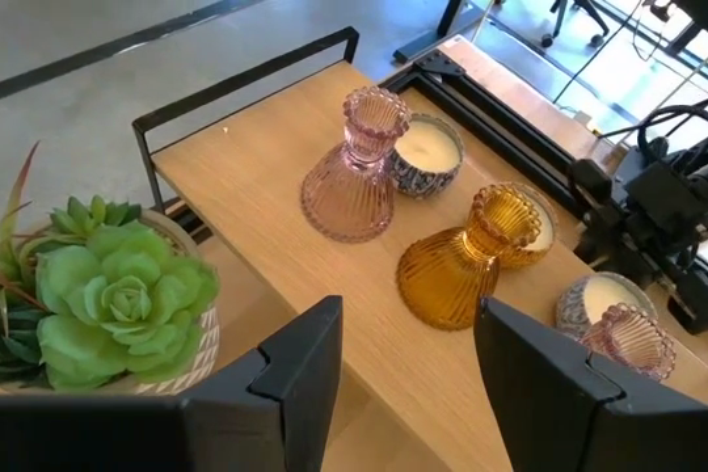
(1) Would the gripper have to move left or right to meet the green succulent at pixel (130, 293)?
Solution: left
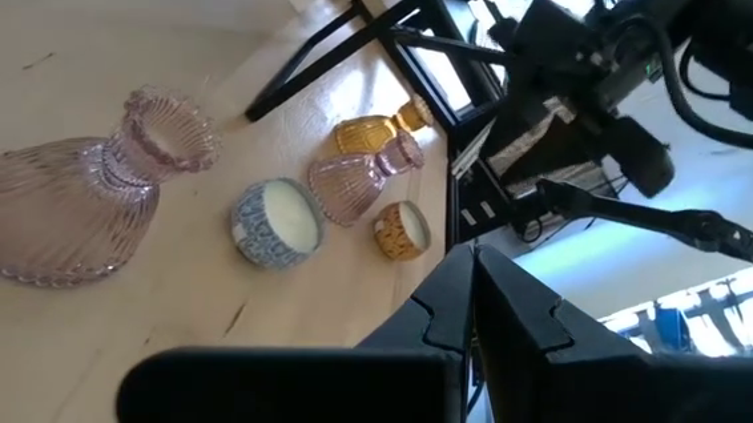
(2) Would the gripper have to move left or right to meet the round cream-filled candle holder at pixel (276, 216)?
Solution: left
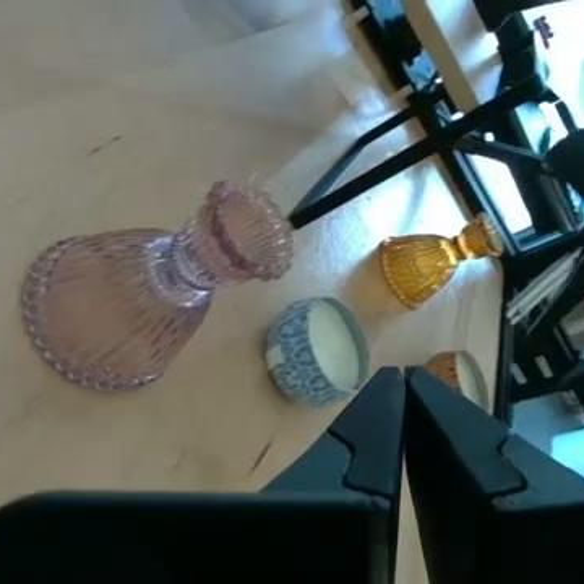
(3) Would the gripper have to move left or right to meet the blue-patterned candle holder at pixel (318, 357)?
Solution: left
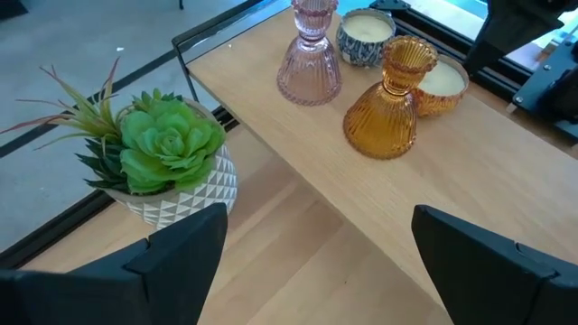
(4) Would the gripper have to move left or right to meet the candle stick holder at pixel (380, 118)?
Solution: right
